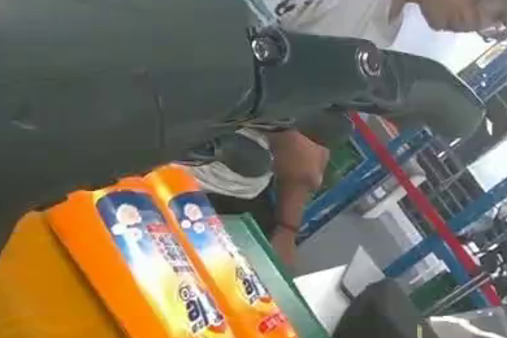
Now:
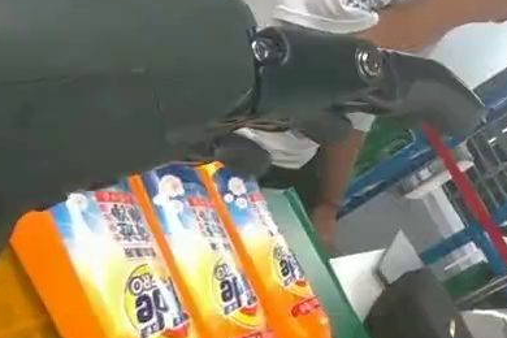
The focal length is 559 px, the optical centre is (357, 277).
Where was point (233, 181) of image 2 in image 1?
[188, 207]
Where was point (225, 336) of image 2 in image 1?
out of view
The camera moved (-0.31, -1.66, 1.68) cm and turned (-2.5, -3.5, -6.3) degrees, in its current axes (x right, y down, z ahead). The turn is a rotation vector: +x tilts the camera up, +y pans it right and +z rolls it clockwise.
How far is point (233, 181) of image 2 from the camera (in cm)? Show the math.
In image 1: (188, 207)
Lens distortion: small
Without the rotation = (188, 207) rotated by (2.5, 3.5, 6.3) degrees = (233, 167)
Disparity in y = 167 − 181 = -14 px
Pixels from centre = 167 − 277 = -110 px
Depth = (focal length × move down − pixels from centre × move ahead) / disparity = (559 × (-1.66) − (-110) × 1.68) / (-14) = (-927.94 − (-184.8)) / (-14) = -743.14 / (-14) = 53.1 cm
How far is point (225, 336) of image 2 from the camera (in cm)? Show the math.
In image 1: out of view, so can't triangulate
Depth ≈ 42.5 cm
